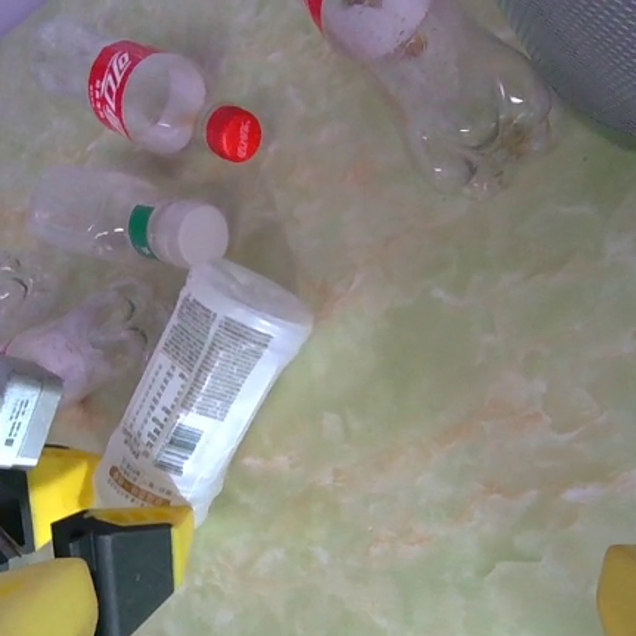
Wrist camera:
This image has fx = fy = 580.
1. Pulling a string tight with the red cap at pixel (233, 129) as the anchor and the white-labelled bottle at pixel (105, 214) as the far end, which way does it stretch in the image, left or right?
Left.
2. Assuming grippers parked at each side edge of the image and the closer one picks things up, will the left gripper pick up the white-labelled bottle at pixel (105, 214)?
Yes.
